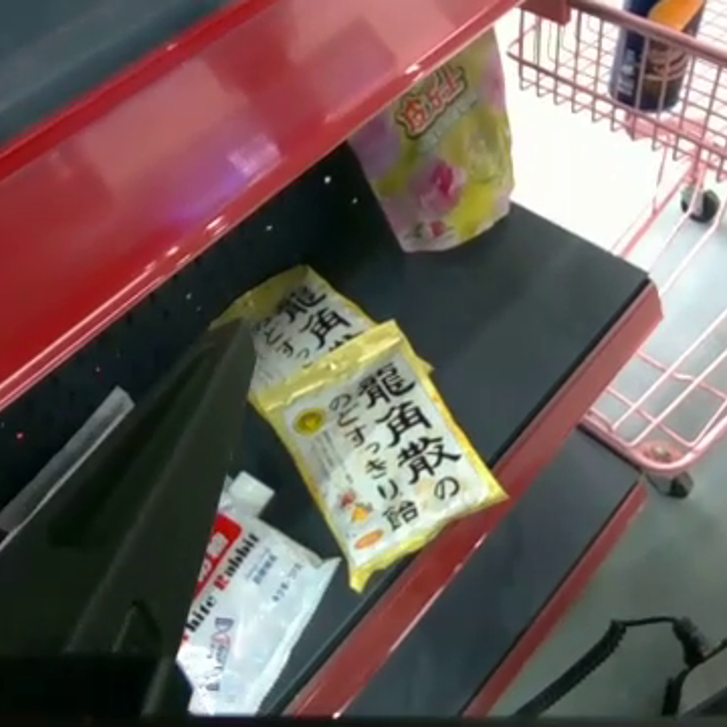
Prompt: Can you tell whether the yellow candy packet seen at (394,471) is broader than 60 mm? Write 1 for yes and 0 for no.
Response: 1

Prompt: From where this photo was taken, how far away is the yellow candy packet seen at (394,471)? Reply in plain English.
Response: Depth: 514 mm.

